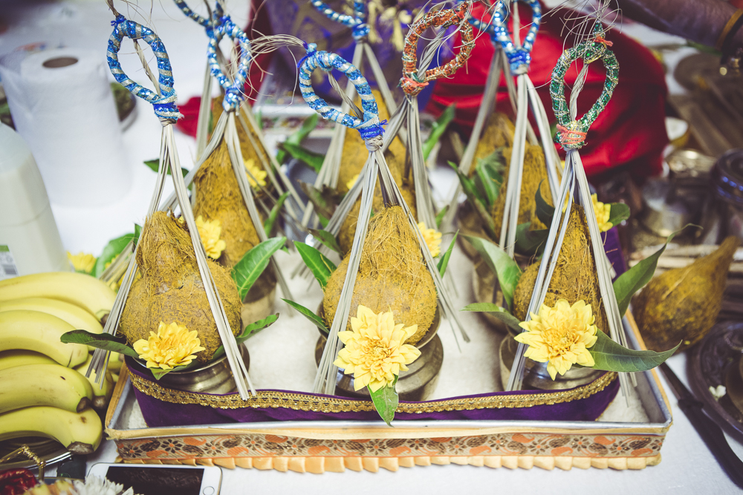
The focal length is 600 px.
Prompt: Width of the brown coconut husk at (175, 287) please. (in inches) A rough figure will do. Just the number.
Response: 4

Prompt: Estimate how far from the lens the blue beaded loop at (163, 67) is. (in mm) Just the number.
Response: 555

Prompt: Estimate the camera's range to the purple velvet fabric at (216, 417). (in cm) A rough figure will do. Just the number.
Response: 62

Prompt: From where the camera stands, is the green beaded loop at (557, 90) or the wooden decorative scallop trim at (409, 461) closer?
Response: green beaded loop

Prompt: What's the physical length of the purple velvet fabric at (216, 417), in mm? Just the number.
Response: 473

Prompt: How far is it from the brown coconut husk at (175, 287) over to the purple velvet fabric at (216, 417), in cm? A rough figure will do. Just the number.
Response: 14

